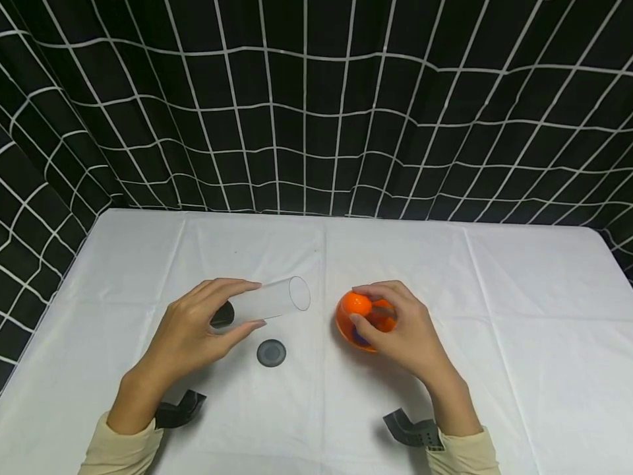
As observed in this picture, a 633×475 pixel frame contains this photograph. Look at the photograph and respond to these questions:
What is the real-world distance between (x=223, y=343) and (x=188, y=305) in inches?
2.55

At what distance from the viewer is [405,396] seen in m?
0.495

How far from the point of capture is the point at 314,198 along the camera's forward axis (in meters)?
0.671

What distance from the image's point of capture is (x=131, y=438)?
342 mm

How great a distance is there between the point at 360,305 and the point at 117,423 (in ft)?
1.013

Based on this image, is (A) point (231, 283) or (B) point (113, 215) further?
(B) point (113, 215)

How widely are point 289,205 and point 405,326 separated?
0.373 meters

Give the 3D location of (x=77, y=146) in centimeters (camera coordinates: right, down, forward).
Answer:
(-42.8, -18.0, 60.2)

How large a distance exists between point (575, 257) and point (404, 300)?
1.432ft

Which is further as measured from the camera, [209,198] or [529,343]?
[209,198]

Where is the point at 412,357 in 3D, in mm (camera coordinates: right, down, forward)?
(111, 153, 398)

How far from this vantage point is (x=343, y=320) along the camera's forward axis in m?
0.486

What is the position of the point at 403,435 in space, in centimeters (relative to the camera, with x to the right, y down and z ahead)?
(10.1, 25.4, 39.9)

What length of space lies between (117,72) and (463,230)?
2.136ft

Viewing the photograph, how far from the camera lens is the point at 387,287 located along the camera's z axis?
0.453 meters

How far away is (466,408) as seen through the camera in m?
0.381

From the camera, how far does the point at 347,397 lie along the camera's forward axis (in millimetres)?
495

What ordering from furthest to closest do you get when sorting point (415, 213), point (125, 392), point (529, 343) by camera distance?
1. point (415, 213)
2. point (529, 343)
3. point (125, 392)

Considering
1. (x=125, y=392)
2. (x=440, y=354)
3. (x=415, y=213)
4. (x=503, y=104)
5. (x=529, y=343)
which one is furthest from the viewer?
(x=415, y=213)

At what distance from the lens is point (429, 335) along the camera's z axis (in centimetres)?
41.3

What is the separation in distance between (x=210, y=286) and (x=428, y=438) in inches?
12.36

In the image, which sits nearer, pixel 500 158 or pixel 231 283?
pixel 231 283

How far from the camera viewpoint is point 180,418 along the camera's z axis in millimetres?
389
